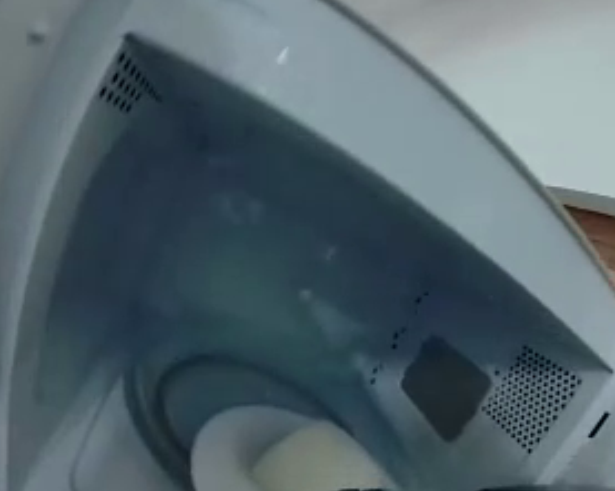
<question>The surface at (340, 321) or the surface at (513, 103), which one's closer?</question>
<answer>surface at (340, 321)</answer>
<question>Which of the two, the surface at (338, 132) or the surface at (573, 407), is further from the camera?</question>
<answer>surface at (573, 407)</answer>
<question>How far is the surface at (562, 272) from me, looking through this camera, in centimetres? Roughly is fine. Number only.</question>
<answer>12</answer>
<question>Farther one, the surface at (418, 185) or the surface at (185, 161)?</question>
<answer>surface at (185, 161)</answer>
